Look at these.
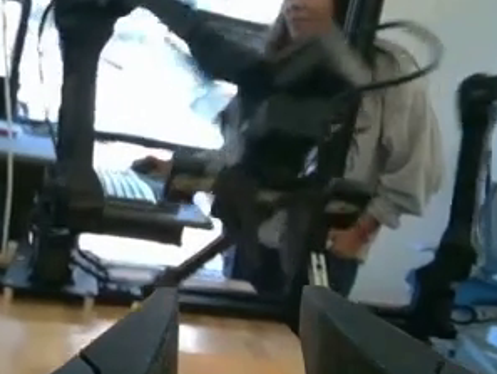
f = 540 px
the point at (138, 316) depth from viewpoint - 0.087 m
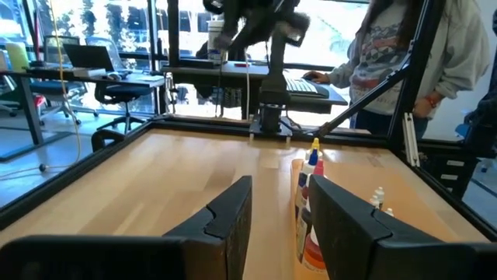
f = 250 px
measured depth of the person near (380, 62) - 1.137 m
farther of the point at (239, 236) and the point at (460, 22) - The point at (460, 22)
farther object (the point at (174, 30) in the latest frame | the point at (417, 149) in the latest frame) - The point at (174, 30) in the latest frame
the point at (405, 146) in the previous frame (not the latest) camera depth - 1.389 m
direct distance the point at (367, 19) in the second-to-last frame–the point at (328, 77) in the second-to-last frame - 0.307 m
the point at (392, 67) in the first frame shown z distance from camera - 1.374 m
